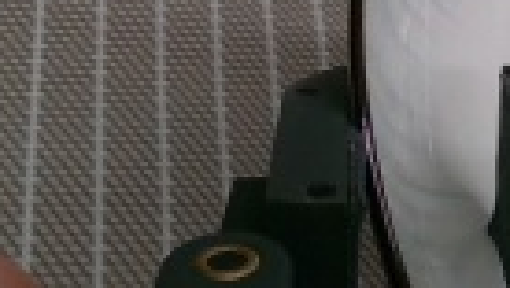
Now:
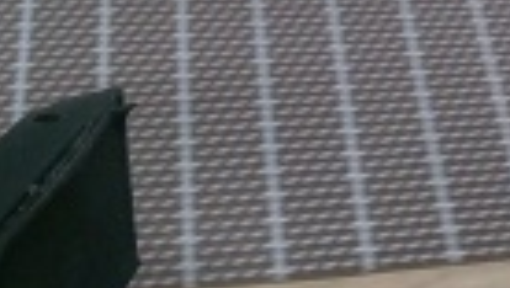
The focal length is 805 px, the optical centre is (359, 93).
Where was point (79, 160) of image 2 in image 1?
on the gripper
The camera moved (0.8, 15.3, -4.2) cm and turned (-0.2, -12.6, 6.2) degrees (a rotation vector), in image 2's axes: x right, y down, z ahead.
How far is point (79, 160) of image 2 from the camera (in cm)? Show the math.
In image 1: it moves with the camera, so can't triangulate
Depth by eye ≈ 7.8 cm
